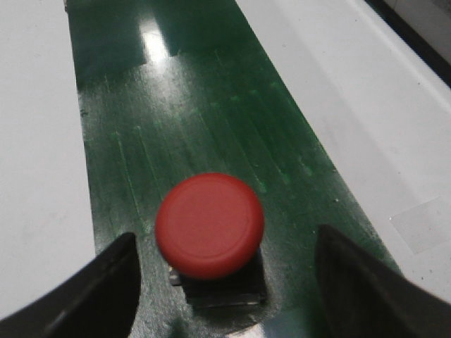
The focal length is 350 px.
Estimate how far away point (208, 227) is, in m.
0.108
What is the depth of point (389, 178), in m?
0.278
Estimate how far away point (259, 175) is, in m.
0.211
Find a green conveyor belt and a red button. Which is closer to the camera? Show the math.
Green conveyor belt: at (184, 95), depth ≈ 25.3 cm
Red button: at (208, 224), depth ≈ 10.9 cm
Comparison: 10.9 < 25.3
Closer: red button
